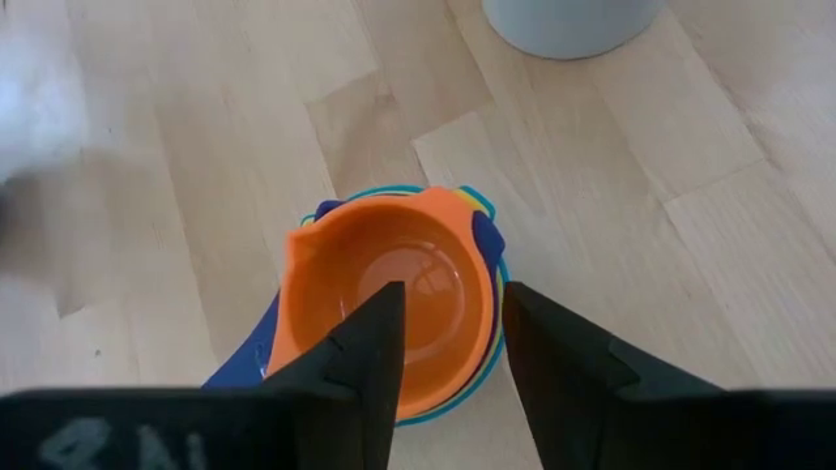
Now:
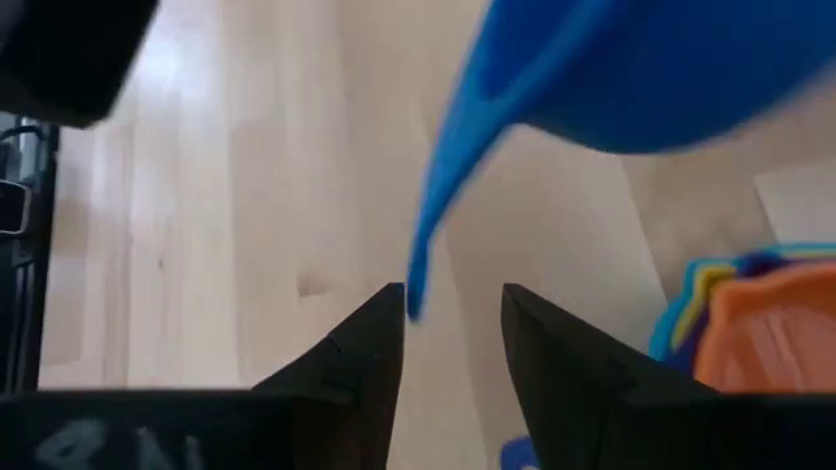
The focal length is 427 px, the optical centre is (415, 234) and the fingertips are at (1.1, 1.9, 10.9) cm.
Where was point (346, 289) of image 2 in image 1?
[101, 302]
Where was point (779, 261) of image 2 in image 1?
[333, 204]
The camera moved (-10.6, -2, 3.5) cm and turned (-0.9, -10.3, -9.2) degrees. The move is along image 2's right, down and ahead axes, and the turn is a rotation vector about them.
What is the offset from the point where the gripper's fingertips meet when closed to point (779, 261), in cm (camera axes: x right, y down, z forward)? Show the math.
Match in image 1: (333, 204)
Lens distortion: small
With the camera's turn undone = (333, 204) rotated by (0.9, 10.3, 9.2) degrees = (417, 191)
Shift in x = 417 - 779 = -362 px
Pixels from centre = 417 - 415 = 2 px
Depth = (focal length * move right - pixels from centre * move ahead) / shift = (427 * (-10.6) - 2 * 3.5) / (-362) = (-4526.2 - 7) / (-362) = -4533.2 / (-362) = 12.5 cm
Right of the camera = (x - centre x) * depth / focal length = (779 - 415) * 12.5 / 427 = 10.7 cm
Down from the camera = (y - centre y) * depth / focal length = (261 - 234) * 12.5 / 427 = 0.8 cm
Offset = (right, down, depth) - fingertips = (10.7, 0.8, 12.5) - (1.1, 1.9, 10.9) = (9.6, -1.1, 1.6) cm
Between the fingers? no
